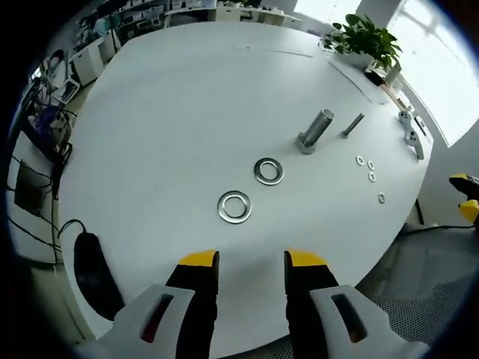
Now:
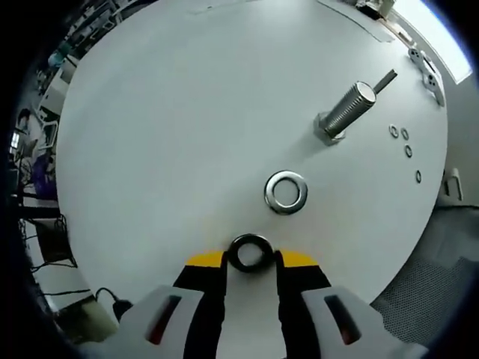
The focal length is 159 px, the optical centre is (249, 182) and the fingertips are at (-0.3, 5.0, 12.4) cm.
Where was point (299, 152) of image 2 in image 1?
[281, 151]
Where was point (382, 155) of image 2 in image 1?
[346, 172]
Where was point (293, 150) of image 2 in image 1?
[276, 149]
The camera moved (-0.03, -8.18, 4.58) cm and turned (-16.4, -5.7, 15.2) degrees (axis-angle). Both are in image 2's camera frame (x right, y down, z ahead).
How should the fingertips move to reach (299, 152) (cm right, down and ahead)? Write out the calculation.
In image 1: (281, 151)
Lens distortion: small
Without the rotation = (281, 151) rotated by (16.4, 5.7, -15.2) degrees = (285, 87)
Shift in y = 87 - 152 = -65 px
Pixels from centre = 87 - 182 = -95 px
Depth = (focal length · move down - pixels from centre · move ahead) / shift = (159 · (-8.18) - (-95) · 4.58) / (-65) = (-1300.62 - (-435.1)) / (-65) = -865.52 / (-65) = 13.3 cm
Right of the camera ≈ 4.4 cm
Down from the camera ≈ -2.6 cm
From the fingertips = (right, down, depth) - fingertips = (4.4, -2.6, 13.3) - (-0.3, 5.0, 12.4) = (4.7, -7.6, 0.9) cm
If I closed now, would that point be between the fingertips? no
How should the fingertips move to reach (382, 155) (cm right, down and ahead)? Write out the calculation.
In image 1: (346, 172)
Lens distortion: large, but it has little effect on this depth
Without the rotation = (346, 172) rotated by (16.4, 5.7, -15.2) degrees = (366, 89)
Shift in y = 89 - 155 = -66 px
Pixels from centre = 89 - 182 = -93 px
Depth = (focal length · move down - pixels from centre · move ahead) / shift = (159 · (-8.18) - (-93) · 4.58) / (-66) = (-1300.62 - (-425.94)) / (-66) = -874.68 / (-66) = 13.3 cm
Right of the camera ≈ 15.2 cm
Down from the camera ≈ -3.0 cm
From the fingertips = (right, down, depth) - fingertips = (15.2, -3.0, 13.3) - (-0.3, 5.0, 12.4) = (15.5, -8.0, 0.9) cm
If I closed now, would that point be between the fingertips? no
